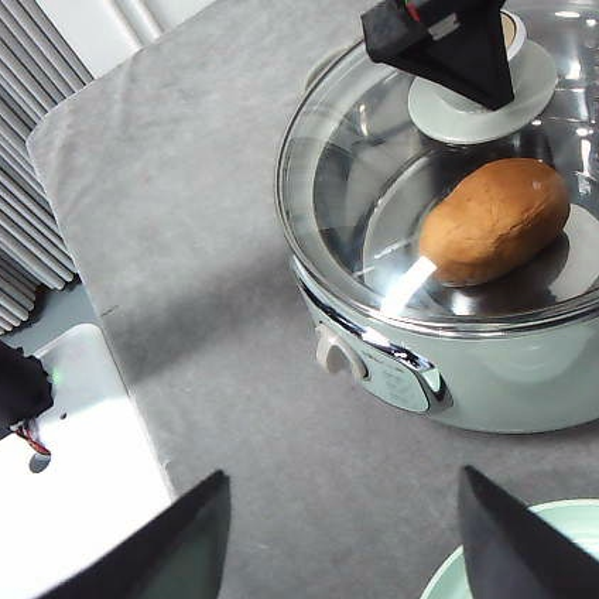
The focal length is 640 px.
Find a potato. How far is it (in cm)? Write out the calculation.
Position in the image: (495, 218)
Endpoints: (434, 261), (559, 177)
Span in pixels = √((559 - 434)² + (261 - 177)²) = 151 px
True span ≈ 8.4 cm
Distance from the camera = focal length · true span / span in pixels = 640 · 8.4 / 151 = 35.6 cm
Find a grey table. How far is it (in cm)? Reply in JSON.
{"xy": [202, 253], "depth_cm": 55.3}
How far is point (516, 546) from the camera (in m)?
0.093
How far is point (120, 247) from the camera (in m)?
0.588
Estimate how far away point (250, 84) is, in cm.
64.7
